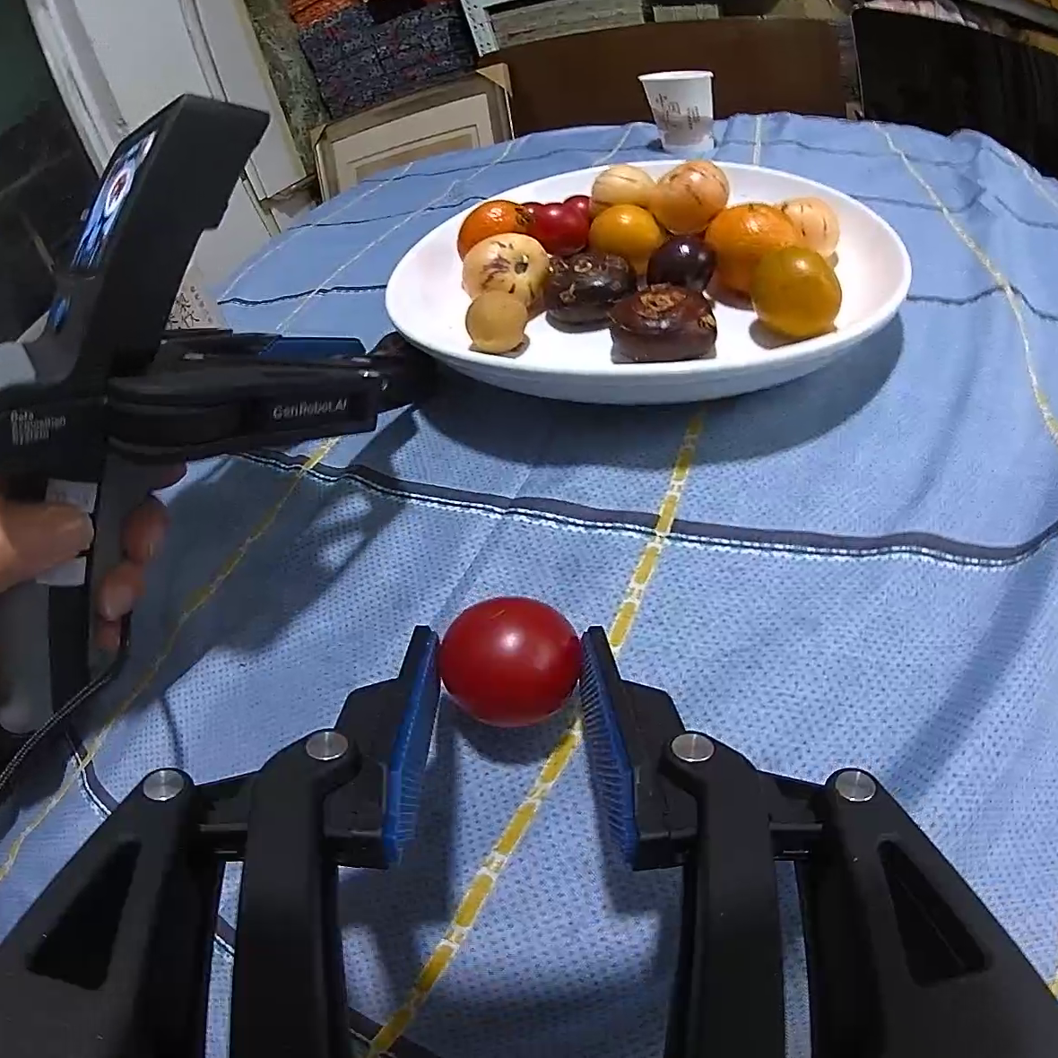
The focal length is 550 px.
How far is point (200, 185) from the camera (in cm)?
10.7
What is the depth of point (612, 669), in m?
0.101
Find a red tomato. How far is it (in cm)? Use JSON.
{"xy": [510, 672], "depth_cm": 10.8}
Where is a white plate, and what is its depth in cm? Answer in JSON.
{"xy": [685, 377], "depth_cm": 15.6}
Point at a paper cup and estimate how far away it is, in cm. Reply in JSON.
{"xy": [675, 107], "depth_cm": 40.6}
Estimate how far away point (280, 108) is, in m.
1.252
